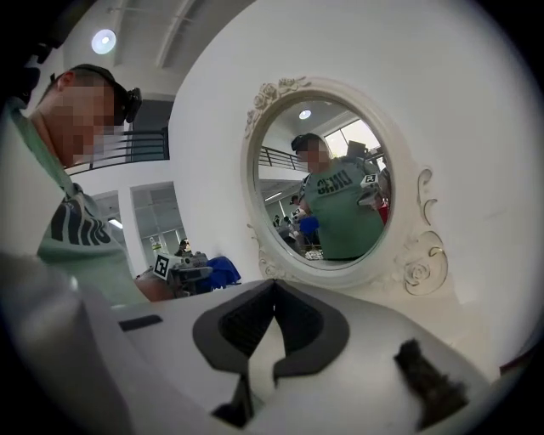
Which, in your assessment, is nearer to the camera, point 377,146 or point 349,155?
point 377,146

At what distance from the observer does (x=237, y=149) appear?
55.8 centimetres

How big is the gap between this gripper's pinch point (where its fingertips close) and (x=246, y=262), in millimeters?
648

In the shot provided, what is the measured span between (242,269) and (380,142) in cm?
84.1

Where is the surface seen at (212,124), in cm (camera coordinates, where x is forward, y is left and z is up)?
(69.1, 41.7, 60.6)

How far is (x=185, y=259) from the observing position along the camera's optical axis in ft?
1.074

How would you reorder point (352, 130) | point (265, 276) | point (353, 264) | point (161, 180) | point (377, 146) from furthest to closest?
1. point (161, 180)
2. point (265, 276)
3. point (353, 264)
4. point (352, 130)
5. point (377, 146)

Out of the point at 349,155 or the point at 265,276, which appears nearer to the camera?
the point at 349,155

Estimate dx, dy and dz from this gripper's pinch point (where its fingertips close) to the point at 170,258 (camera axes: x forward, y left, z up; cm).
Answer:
(16.7, 26.8, -5.7)

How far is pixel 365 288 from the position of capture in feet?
0.960

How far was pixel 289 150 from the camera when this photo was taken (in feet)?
1.379

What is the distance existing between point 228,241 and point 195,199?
0.651 m

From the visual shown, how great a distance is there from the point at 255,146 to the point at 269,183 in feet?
0.532

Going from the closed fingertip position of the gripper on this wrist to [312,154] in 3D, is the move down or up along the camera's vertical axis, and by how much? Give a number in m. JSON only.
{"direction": "up", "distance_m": 0.247}

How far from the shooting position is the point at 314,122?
33.0 centimetres

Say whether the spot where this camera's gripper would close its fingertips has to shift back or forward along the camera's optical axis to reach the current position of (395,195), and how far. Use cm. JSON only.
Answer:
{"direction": "forward", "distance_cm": 10.8}

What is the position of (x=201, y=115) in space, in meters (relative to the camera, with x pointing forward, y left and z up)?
(0.786, 0.587, 0.810)

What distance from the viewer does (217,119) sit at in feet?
2.109

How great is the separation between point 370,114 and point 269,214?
47.0cm

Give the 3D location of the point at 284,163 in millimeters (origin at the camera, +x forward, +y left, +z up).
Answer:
(446, -31, 192)

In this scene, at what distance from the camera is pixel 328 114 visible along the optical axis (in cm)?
29.1

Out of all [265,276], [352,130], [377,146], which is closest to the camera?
[377,146]

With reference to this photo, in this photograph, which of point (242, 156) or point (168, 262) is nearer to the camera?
point (168, 262)

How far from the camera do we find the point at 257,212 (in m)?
0.521

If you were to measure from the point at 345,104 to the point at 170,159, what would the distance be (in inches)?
116.43

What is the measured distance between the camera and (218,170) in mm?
716

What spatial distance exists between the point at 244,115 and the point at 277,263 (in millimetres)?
660
